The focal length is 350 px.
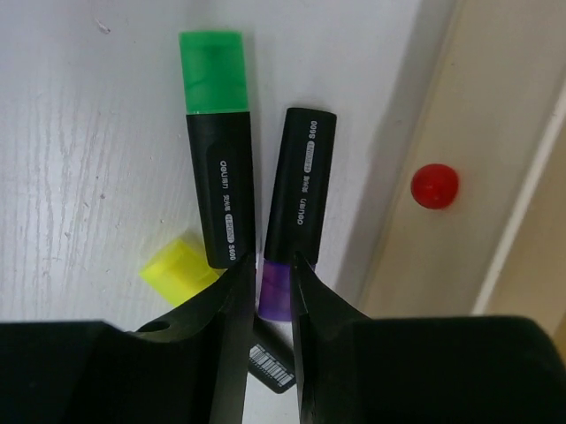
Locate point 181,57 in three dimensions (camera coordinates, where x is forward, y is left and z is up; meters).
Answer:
(0.142, 0.042, 0.064)

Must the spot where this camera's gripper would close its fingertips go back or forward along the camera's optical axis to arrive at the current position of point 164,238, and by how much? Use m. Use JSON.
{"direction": "forward", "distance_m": 0.021}

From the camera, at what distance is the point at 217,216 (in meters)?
0.160

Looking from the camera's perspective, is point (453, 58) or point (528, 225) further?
point (528, 225)

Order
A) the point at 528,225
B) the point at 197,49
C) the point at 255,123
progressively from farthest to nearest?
the point at 528,225 > the point at 255,123 > the point at 197,49

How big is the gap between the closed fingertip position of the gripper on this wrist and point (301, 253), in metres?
0.015

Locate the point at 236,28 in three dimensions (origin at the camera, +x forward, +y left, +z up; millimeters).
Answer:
(151, 21, 81)

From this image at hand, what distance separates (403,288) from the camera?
0.158 metres

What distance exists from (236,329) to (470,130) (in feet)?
0.382

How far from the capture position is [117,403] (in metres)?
0.034

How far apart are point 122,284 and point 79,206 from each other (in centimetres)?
4.4

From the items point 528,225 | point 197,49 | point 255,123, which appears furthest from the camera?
point 528,225

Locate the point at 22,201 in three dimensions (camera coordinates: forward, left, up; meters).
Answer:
(0.155, 0.118, 0.006)

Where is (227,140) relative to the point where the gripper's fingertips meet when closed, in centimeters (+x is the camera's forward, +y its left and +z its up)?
(0.0, 1.9, 5.1)

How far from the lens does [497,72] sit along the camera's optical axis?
12.8cm

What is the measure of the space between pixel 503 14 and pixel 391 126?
0.201 ft

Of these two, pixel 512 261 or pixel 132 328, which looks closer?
pixel 132 328

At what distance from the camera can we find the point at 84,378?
0.100 ft

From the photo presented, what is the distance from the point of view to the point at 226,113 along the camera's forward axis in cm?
14.6

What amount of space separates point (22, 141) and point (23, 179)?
17mm

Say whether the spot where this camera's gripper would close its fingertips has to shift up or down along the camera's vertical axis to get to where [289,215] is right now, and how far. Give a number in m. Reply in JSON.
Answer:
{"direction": "up", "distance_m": 0.019}

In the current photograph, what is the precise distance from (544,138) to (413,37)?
87mm

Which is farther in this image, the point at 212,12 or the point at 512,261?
the point at 512,261

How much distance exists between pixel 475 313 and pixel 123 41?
0.562 feet

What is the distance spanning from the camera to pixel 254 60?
0.155 meters

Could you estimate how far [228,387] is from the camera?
0.073m

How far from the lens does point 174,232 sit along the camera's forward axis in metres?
0.170
